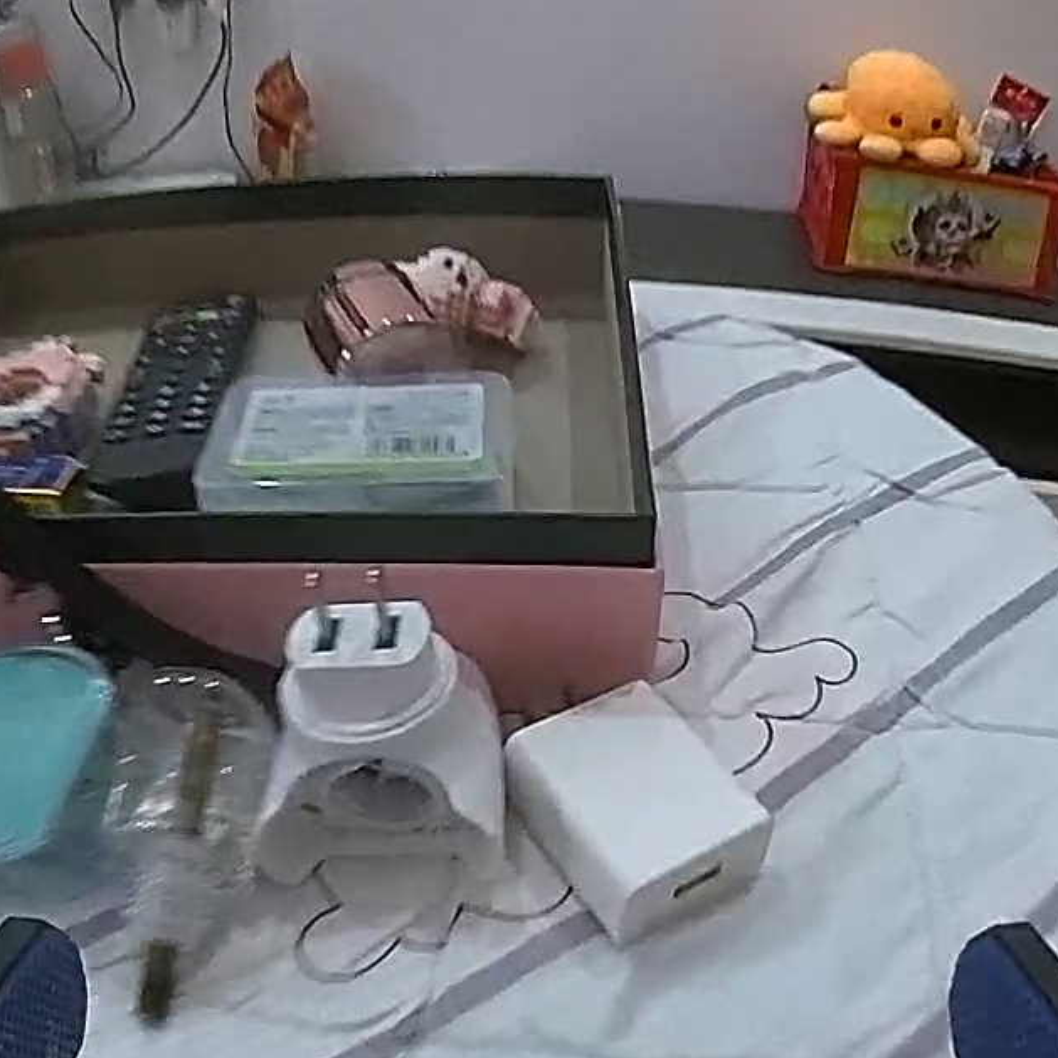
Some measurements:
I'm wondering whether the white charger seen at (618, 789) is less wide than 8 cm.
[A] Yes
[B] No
A
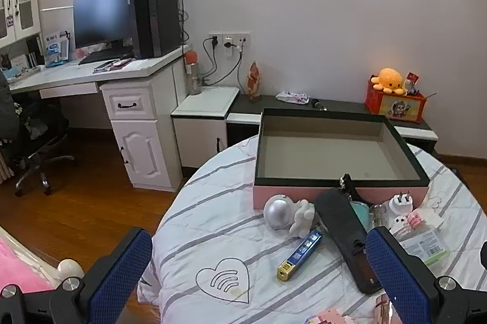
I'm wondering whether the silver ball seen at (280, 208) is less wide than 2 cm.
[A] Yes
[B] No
B
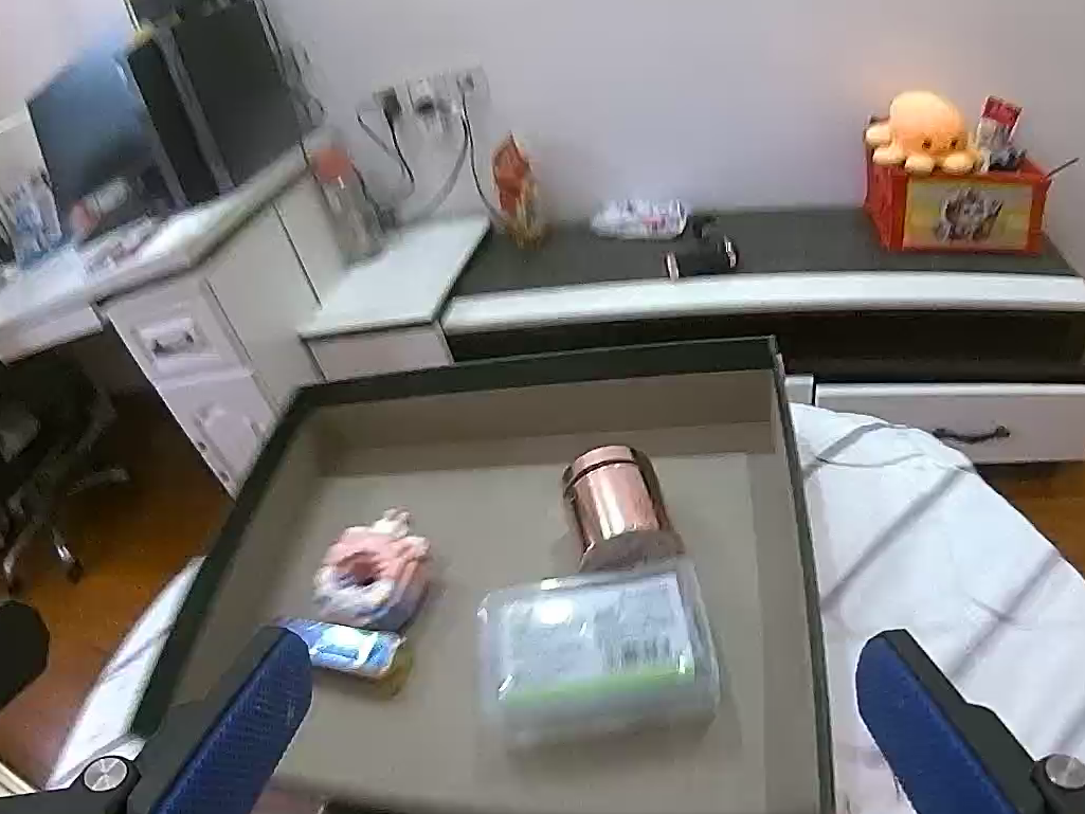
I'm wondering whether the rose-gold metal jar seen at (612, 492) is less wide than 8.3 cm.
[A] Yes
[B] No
A
